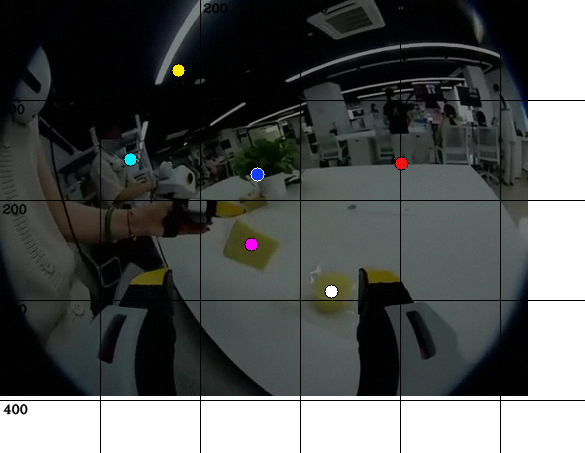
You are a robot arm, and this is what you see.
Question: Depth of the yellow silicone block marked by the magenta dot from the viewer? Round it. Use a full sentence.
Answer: Measured from the camera, the yellow silicone block marked by the magenta dot is 29 cm away.

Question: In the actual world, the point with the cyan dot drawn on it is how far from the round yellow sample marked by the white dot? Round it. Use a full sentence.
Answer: Going straight from the point with the cyan dot drawn on it to the round yellow sample marked by the white dot covers 263 cm.

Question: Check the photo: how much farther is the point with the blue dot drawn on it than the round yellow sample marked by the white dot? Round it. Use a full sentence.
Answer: The camera's distance to the point with the blue dot drawn on it is greater than its distance to the round yellow sample marked by the white dot by 62 cm.

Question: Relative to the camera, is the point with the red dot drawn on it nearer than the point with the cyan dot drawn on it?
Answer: No.

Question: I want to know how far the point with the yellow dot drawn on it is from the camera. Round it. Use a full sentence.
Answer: Along the camera's viewing axis, the point with the yellow dot drawn on it is 222 cm out.

